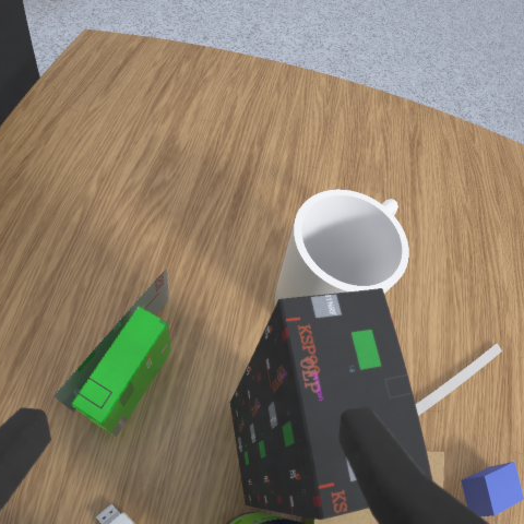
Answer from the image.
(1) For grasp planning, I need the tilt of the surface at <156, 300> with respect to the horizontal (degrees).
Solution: 90
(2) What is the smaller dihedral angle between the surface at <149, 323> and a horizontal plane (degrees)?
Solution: 0
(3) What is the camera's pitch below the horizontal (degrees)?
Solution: 58
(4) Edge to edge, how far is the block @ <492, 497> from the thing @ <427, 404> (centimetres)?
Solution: 6.3
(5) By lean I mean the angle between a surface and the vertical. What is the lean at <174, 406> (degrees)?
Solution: 90
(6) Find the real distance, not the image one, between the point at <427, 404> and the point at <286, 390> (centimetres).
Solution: 20.8
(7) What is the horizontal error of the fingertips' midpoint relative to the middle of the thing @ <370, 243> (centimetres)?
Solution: 15.6
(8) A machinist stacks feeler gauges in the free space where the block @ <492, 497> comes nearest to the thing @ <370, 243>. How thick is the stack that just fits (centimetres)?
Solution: 14.8
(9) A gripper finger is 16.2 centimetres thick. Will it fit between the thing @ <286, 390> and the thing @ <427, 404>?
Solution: No
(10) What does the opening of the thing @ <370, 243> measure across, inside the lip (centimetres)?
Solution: 6.4
